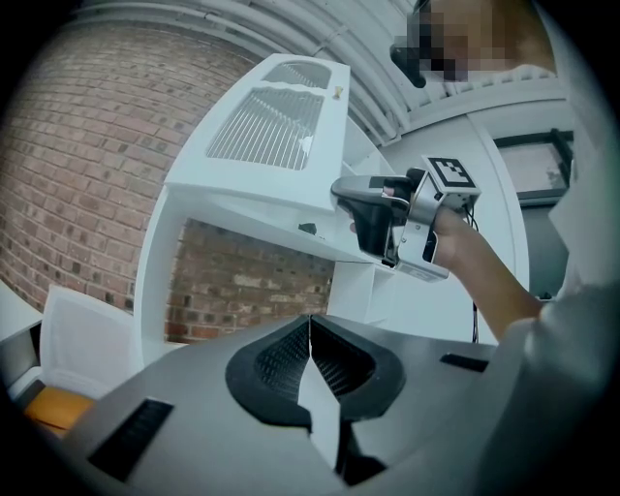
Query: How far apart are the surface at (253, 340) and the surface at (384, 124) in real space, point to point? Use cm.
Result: Approximately 162.2 cm
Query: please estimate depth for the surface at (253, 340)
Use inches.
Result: Approximately 2.7 in
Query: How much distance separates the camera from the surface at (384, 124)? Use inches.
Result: Approximately 39.3 in
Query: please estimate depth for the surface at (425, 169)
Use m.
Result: Approximately 0.134 m
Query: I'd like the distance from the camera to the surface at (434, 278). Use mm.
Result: Approximately 130 mm
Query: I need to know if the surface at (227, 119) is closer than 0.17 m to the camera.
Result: No
